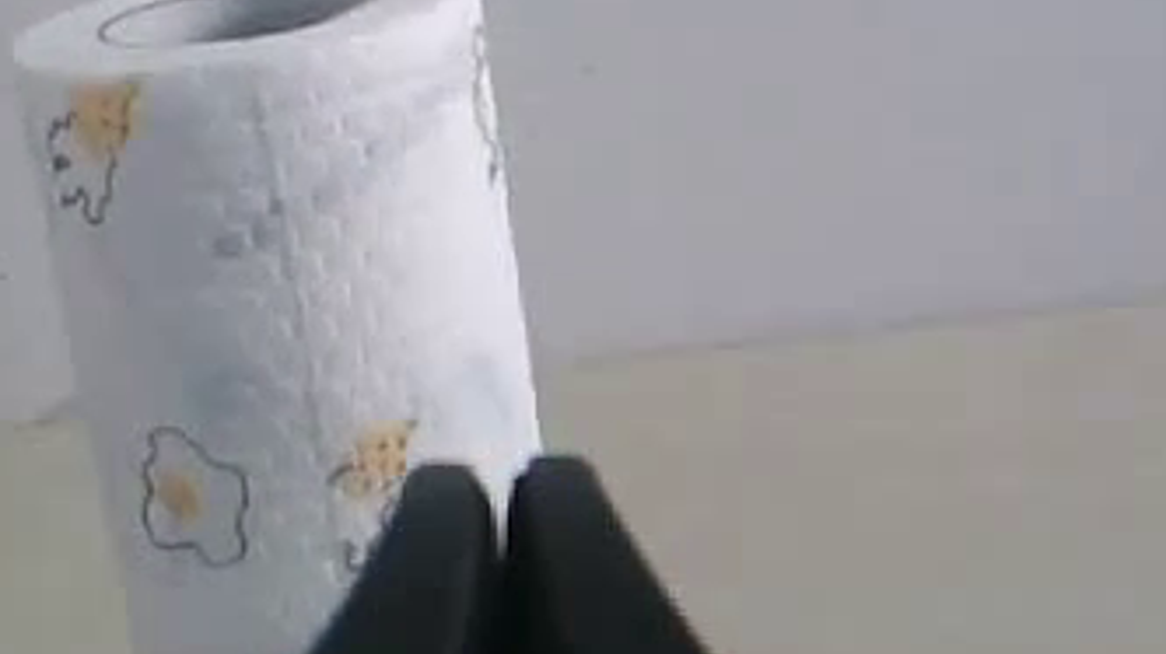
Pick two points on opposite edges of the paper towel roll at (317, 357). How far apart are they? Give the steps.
Physical size ≈ 7.6 cm
Opposite edges: (83, 403), (520, 319)
Size in pixels = √((520 - 83)² + (403 - 319)²) = 445 px
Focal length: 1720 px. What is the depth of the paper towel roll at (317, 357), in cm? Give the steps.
Distance from the camera = focal length × physical size / size in pixels = 1720 × 7.6 / 445 = 29.4 cm
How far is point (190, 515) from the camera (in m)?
0.289
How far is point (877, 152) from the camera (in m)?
0.696
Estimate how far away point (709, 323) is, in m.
0.722
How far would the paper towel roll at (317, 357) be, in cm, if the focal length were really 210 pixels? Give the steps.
Distance from the camera = focal length × physical size / size in pixels = 210 × 7.6 / 445 = 3.6 cm
